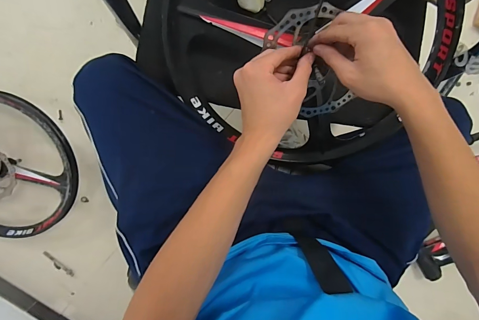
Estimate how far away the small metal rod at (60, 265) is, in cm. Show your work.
Opposite edges: (43, 253), (73, 276)
Real size ≈ 11.8 cm
Apparent size = √((73 − 43)² + (276 − 253)²) = 38 px
Focal length ≈ 290 px
Depth = focal length × real size ÷ apparent size = 290 × 11.8 ÷ 38 = 90.1 cm
